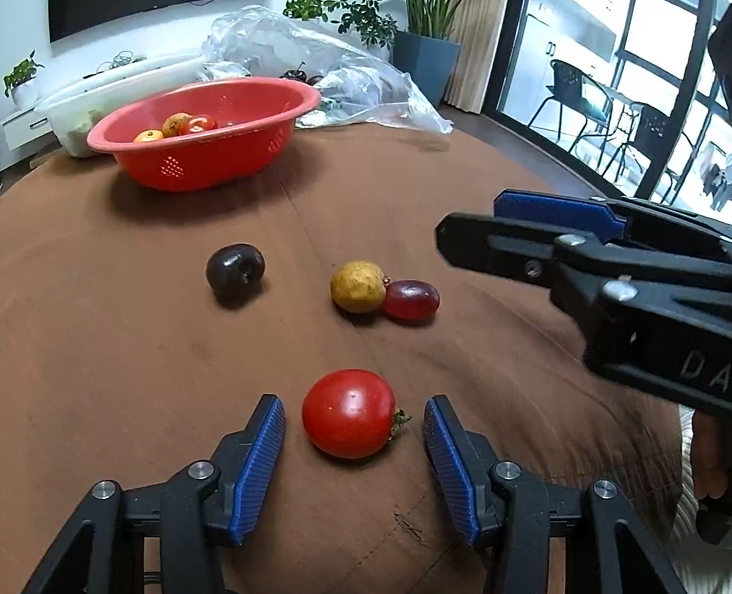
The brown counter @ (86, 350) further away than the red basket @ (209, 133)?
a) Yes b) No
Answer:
b) No
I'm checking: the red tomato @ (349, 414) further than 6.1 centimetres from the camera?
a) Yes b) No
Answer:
a) Yes
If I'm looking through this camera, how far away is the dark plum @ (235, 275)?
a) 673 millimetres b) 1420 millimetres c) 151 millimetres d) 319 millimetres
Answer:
c) 151 millimetres
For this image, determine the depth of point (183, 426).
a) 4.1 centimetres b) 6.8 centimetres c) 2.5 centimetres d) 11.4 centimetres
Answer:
d) 11.4 centimetres
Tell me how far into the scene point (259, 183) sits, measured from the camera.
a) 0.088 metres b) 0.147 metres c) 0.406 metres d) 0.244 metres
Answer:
d) 0.244 metres
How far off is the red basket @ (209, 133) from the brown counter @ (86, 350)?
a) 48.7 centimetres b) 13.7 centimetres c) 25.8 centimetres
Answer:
b) 13.7 centimetres
